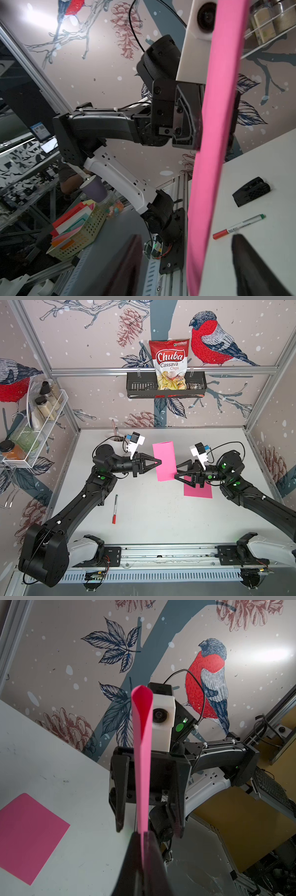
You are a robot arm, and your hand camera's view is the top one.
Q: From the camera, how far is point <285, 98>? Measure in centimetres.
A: 57.4 centimetres.
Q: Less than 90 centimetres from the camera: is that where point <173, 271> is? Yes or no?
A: Yes.
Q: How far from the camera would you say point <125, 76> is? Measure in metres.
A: 0.692 metres.
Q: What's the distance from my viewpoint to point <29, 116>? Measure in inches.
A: 33.4 inches.
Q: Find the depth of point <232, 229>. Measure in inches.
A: 16.0 inches.
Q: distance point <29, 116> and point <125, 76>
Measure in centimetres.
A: 45.8 centimetres.
